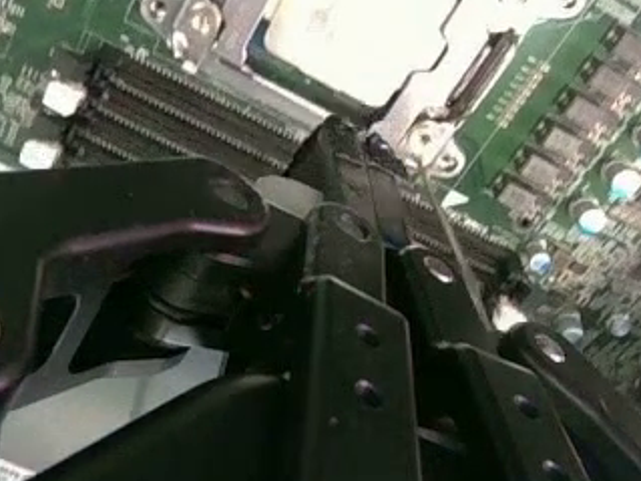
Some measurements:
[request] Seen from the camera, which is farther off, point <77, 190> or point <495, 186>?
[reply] Point <495, 186>
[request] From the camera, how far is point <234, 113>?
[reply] ~0.228 m
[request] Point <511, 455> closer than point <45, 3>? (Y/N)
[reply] Y
